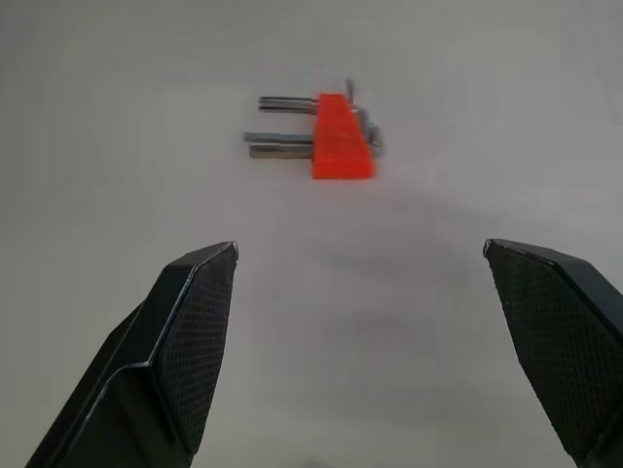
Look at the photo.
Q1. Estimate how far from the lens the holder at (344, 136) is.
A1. 19.9 cm.

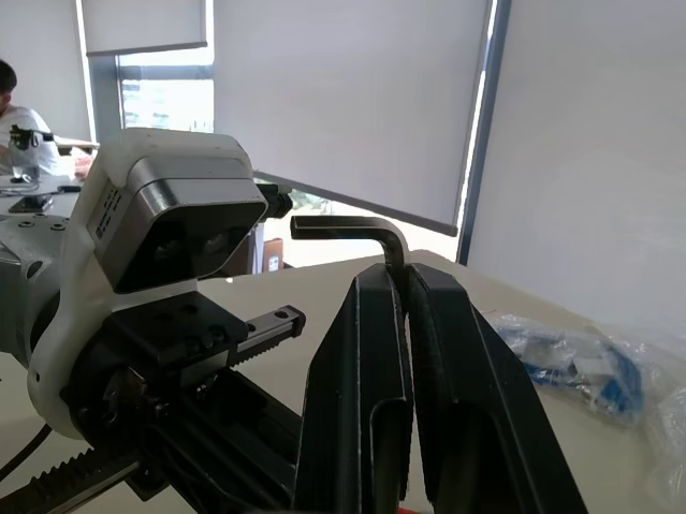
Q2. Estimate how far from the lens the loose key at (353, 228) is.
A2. 9.7 cm.

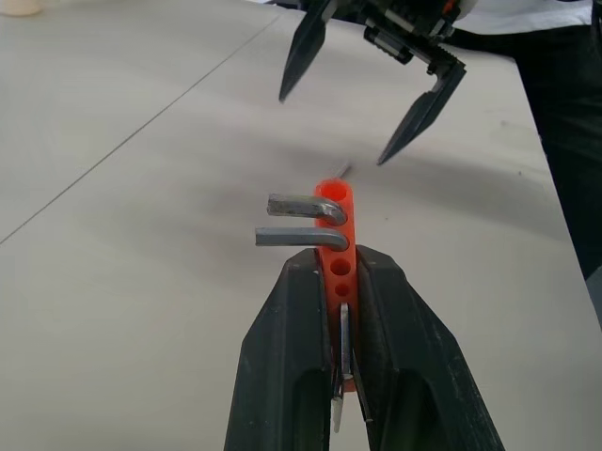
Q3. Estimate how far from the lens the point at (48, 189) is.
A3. 27.7 cm.

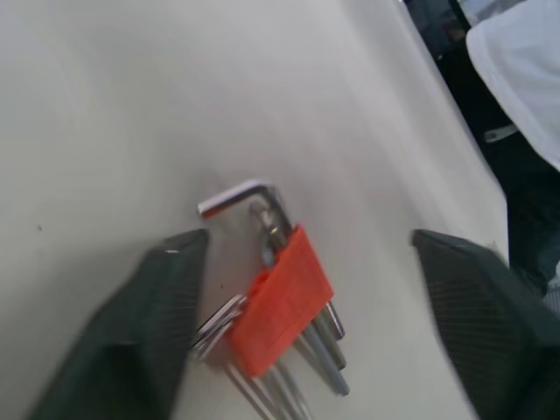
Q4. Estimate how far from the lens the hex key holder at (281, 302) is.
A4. 10.5 cm.

